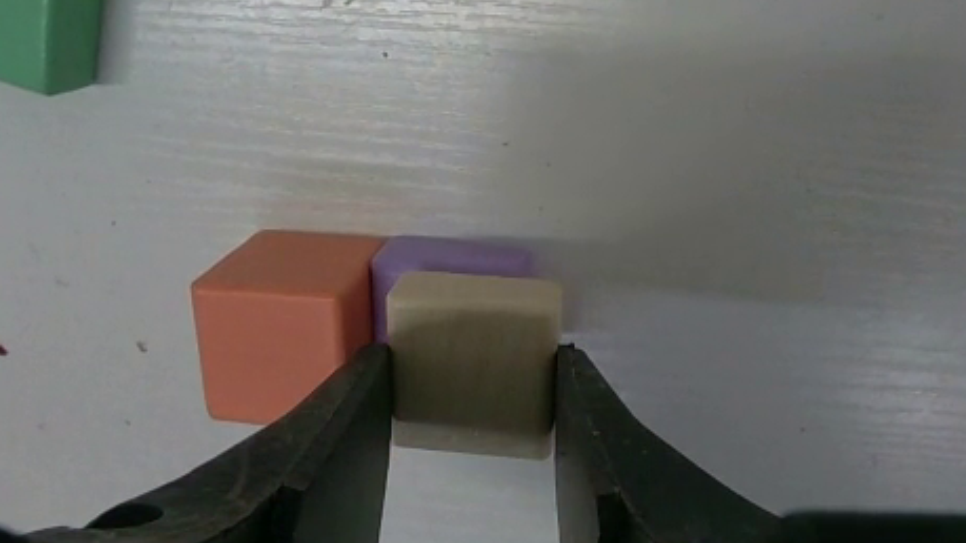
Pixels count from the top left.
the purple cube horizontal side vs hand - Left
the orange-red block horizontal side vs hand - Left
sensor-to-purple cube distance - 17 cm
